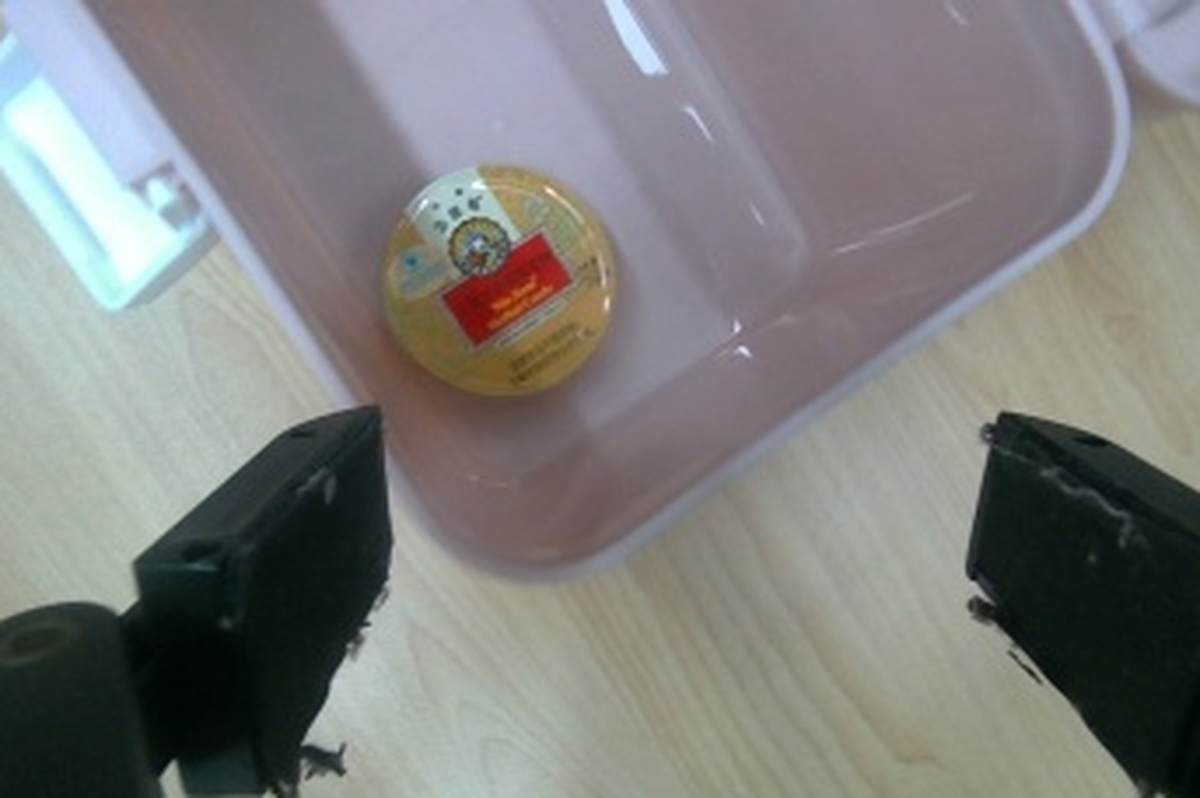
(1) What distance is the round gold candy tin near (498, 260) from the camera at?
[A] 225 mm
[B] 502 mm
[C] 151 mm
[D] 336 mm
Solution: A
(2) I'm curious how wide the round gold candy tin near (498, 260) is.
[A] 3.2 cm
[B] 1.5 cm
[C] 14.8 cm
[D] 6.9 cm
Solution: D
